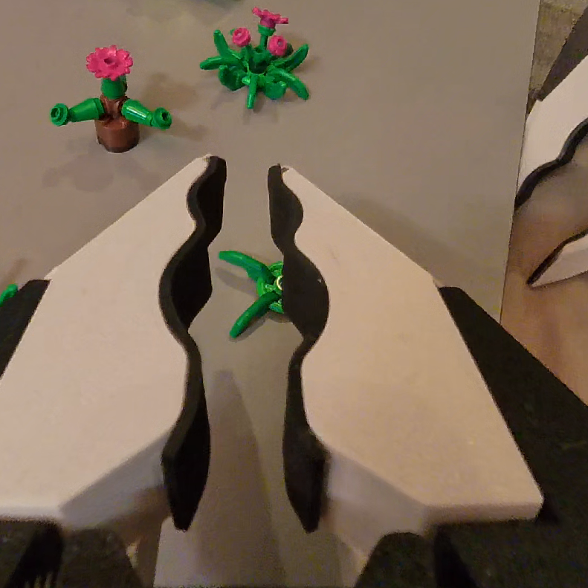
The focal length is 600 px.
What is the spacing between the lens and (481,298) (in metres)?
0.211

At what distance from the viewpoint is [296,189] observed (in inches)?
4.72

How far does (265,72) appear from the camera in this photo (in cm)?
24.0

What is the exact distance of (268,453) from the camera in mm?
176

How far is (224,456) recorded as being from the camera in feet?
0.569

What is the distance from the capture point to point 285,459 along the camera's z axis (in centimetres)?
17.7
